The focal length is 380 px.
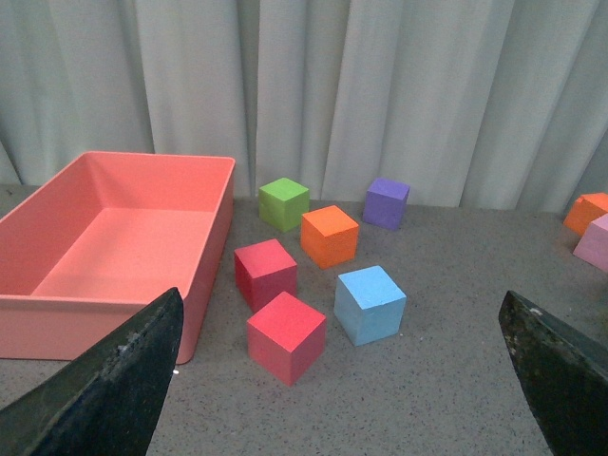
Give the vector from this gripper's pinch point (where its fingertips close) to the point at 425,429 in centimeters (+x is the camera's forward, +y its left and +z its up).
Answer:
(25.3, -10.6, -16.4)

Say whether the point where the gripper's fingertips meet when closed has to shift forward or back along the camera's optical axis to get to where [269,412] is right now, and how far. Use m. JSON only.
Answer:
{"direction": "forward", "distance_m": 0.259}

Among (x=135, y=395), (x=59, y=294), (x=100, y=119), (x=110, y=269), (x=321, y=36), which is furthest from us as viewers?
(x=100, y=119)

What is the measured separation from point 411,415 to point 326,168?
433mm

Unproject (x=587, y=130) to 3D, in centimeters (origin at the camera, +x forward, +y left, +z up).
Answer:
(64.9, -49.1, 17.8)

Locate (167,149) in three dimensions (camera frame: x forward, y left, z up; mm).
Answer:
(671, 241, 149)

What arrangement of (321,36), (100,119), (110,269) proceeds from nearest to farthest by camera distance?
(110,269) < (321,36) < (100,119)

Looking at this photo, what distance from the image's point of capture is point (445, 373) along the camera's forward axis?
0.41 metres

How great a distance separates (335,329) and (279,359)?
0.10m

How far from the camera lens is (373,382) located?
395 millimetres

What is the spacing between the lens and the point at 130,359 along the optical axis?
7.4 cm

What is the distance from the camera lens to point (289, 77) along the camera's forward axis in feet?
1.91

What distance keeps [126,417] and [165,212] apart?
614mm

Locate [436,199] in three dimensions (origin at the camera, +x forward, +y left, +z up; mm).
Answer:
(721, -253, 66)

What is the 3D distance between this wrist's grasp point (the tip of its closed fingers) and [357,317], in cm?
32.5

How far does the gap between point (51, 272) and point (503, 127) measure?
2.420 feet

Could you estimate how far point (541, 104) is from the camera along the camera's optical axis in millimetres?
611

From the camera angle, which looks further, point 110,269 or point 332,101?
point 332,101

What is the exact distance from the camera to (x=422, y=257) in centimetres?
58.6

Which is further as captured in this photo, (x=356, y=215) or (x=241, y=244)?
(x=356, y=215)

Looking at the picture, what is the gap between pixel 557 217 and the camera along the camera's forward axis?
28.55 inches

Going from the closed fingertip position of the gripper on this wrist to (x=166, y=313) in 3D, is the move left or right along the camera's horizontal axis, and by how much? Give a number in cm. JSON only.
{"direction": "left", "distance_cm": 4.1}

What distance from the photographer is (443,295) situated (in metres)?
0.51

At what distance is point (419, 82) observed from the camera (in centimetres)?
60.6

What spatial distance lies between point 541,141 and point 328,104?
380mm

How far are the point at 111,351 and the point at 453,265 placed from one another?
56.7 cm

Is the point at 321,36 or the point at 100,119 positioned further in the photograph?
the point at 100,119
